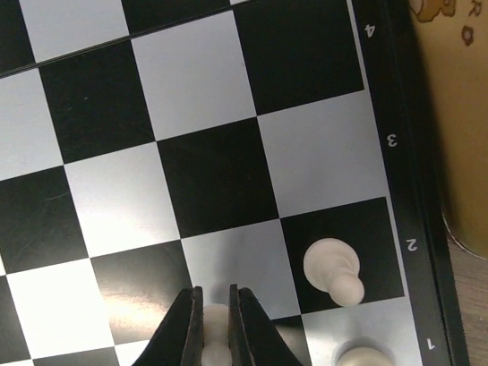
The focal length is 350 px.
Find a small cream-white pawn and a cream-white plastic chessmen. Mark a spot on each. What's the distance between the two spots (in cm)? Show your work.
Small cream-white pawn: pixel (216, 356), depth: about 8.1 cm
Cream-white plastic chessmen: pixel (331, 265), depth: about 9.5 cm
Gap in the image plane: about 3.6 cm
Depth gap = 9.5 - 8.1 = 1.4 cm
Total distance = sqrt(gap in the image plane^2 + depth gap^2) = sqrt(3.6^2 + 1.4^2) = 3.9 cm
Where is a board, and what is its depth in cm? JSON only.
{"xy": [146, 133], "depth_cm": 10.8}
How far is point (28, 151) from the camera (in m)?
0.113
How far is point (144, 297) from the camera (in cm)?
11.5
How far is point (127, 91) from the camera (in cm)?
10.7
